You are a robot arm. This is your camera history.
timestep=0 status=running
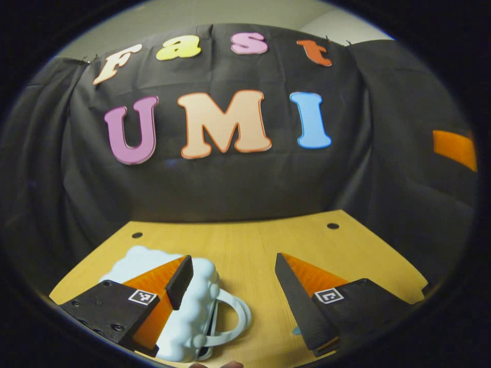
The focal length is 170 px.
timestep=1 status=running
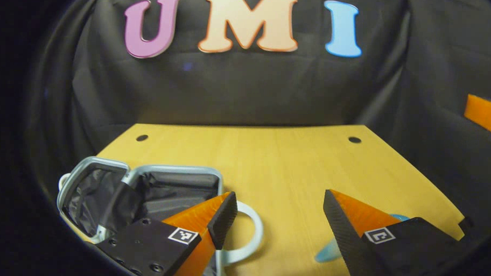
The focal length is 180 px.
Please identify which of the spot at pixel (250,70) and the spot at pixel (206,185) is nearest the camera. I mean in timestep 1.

Closer: the spot at pixel (206,185)

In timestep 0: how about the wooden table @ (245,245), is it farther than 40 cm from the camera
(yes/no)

Yes

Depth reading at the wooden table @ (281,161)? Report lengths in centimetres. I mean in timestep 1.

47.9 cm or so.

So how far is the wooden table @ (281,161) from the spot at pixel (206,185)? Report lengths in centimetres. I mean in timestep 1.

Looks like 22.7 cm.

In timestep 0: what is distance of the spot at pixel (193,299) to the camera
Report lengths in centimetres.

18.6 cm or so.

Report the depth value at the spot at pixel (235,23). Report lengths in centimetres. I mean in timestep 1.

Somewhere near 46.5 cm.

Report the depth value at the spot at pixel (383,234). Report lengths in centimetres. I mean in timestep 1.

Approximately 5.1 cm.

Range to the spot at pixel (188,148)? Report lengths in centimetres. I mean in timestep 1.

About 56.2 cm from the camera.

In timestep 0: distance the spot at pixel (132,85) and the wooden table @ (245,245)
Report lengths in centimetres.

Roughly 87.2 cm in a straight line.

